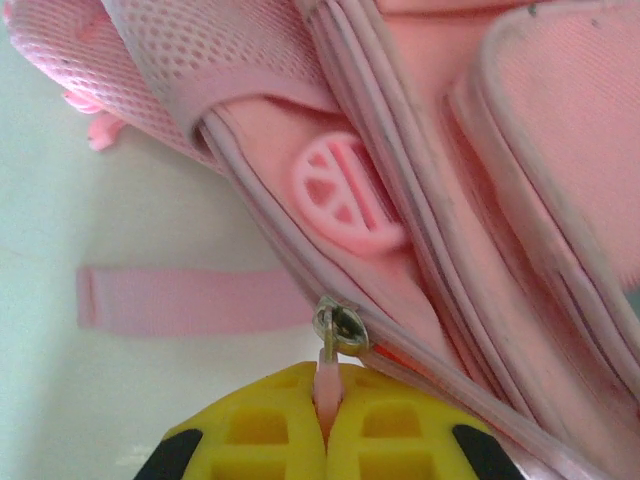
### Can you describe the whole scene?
A pink bag with zips and a mesh side pocket lies on a pale, smooth surface. A yellow gripper at the bottom holds the pull of a metal zipper, and a flat pink strap stretches out to the left.

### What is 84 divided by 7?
It is 12

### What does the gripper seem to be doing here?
It seems to be holding a zipper pull to open or close a pink bag.

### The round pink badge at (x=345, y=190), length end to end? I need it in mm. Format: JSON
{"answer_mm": 30}

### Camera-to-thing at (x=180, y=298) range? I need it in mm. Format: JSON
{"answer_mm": 180}

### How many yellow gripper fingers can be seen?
Two fingers

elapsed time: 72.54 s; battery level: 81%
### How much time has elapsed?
The elapsed time is 72.54 s.

